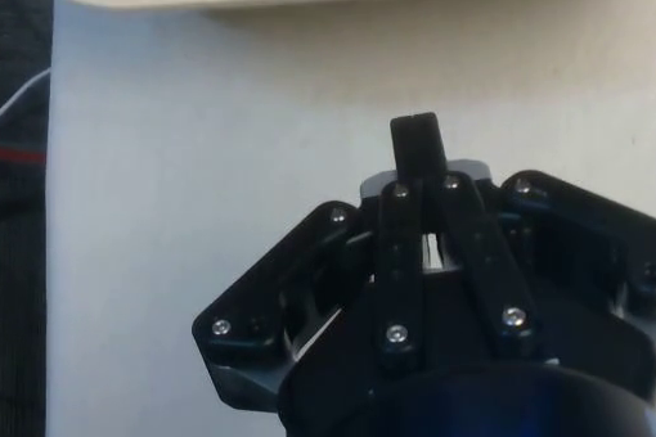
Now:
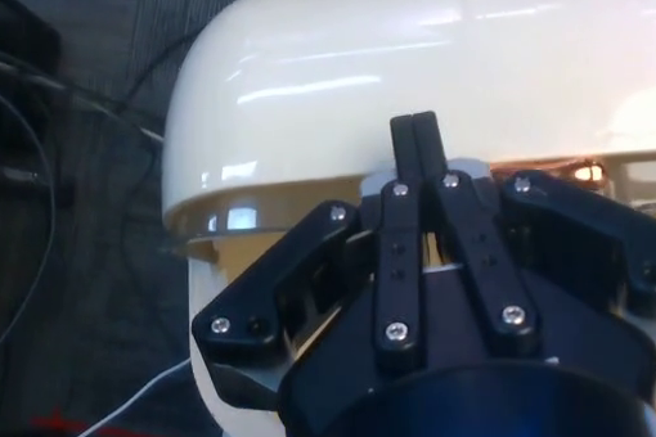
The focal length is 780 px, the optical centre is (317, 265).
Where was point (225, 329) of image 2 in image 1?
moved
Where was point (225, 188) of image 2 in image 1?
out of view
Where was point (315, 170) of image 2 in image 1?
out of view
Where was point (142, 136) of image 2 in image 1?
out of view
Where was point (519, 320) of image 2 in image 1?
moved
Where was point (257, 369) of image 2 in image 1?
moved
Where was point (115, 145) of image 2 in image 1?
out of view
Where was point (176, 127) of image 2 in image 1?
out of view
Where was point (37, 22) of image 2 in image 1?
out of view
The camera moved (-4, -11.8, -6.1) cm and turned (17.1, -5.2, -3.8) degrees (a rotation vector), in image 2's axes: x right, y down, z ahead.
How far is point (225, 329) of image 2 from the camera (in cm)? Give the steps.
In image 1: it moved, so can't triangulate
Depth ≈ 16.2 cm
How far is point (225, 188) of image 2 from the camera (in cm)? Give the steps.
In image 1: out of view, so can't triangulate
Depth ≈ 29.0 cm
